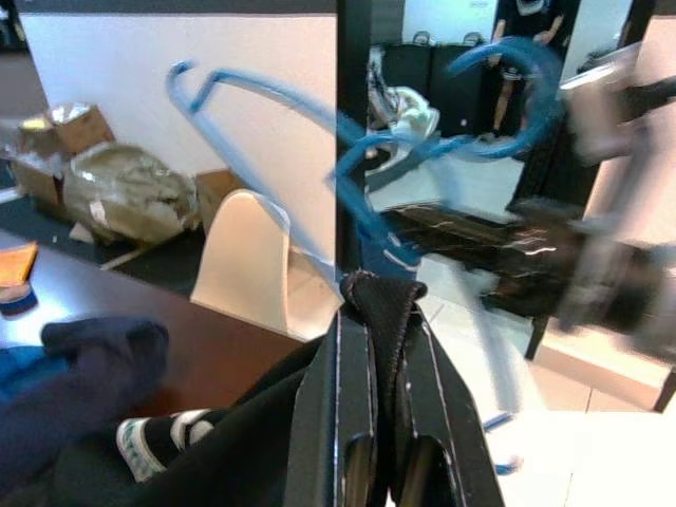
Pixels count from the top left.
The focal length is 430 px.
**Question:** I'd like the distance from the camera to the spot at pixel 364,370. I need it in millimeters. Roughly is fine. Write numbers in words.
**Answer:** Seventy millimetres

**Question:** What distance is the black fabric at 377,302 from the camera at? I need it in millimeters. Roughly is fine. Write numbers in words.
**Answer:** Eighty-three millimetres

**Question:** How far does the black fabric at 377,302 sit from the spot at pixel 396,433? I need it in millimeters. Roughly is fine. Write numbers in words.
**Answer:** Twenty-five millimetres

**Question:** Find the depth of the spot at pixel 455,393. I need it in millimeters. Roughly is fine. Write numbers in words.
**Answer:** Sixty-seven millimetres

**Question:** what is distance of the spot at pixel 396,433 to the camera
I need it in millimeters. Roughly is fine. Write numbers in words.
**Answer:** Sixty-six millimetres

